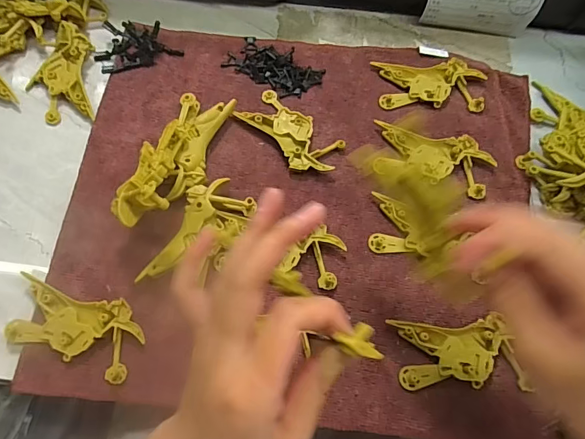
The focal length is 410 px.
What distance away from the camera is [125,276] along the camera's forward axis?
0.321 m

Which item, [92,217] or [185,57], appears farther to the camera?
[185,57]

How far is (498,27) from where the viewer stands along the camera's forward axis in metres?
0.422

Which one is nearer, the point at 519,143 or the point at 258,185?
the point at 258,185

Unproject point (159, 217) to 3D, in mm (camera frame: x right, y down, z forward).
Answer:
(-110, -2, 336)

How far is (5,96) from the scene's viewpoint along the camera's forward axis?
359 mm

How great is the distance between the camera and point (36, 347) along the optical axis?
29.4 centimetres

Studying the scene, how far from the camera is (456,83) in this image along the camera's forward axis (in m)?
0.398

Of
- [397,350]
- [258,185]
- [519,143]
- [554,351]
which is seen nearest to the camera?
[554,351]

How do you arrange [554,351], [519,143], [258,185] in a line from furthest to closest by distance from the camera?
[519,143], [258,185], [554,351]

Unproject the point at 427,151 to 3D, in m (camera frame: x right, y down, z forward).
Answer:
(0.119, -0.061, 0.371)

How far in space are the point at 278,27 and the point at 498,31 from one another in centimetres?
22.4

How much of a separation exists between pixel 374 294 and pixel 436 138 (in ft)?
0.504

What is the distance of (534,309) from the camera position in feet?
0.664

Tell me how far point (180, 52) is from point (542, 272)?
351 millimetres

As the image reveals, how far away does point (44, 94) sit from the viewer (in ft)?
1.218

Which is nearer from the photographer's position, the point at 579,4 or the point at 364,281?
the point at 364,281

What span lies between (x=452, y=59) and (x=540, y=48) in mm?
106

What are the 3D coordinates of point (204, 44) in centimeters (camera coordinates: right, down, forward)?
(-8.7, -17.3, 39.6)

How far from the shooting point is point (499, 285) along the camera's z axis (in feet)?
0.679

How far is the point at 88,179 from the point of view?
34.3 cm

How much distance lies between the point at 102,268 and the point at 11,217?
0.095m

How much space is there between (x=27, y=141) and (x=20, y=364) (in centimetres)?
19.3
